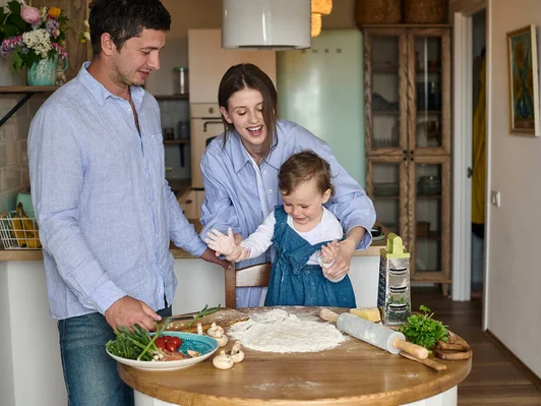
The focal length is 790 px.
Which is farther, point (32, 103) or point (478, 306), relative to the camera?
point (478, 306)

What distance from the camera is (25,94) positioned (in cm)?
339

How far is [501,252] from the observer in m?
4.88

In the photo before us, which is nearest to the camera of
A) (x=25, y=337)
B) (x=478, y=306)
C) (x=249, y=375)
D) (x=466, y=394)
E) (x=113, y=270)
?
(x=249, y=375)

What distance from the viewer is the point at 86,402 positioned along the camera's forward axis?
227cm

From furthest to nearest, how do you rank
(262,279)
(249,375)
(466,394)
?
(466,394)
(262,279)
(249,375)

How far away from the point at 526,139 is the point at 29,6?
107 inches

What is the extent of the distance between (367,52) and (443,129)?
33.6 inches

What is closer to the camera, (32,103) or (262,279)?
(262,279)

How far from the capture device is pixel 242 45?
2732mm

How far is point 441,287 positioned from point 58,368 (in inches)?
153

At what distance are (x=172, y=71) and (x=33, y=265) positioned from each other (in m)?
3.64

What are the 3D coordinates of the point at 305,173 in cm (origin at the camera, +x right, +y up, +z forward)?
(11, 9, 251)

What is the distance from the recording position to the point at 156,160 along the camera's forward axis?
2.38 metres

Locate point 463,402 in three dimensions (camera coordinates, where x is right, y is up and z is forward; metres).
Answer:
(0.98, -1.01, 4.00)

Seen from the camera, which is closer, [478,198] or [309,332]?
[309,332]

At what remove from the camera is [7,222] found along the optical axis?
3234mm

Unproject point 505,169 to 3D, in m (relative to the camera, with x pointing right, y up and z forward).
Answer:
(1.43, 0.20, 4.80)

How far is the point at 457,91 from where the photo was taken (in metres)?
6.12

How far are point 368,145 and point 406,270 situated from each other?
164 inches

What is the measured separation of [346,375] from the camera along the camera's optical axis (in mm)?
1827

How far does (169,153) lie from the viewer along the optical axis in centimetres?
673

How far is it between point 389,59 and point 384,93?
0.88ft
